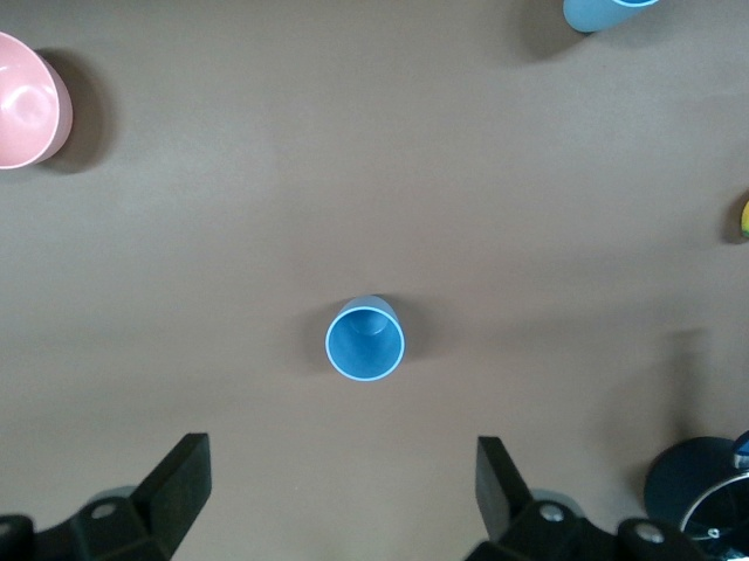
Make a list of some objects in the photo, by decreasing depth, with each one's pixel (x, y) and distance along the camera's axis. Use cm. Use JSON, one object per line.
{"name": "blue cup", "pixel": [365, 341], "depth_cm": 53.2}
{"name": "pink bowl", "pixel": [35, 104], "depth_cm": 50.4}

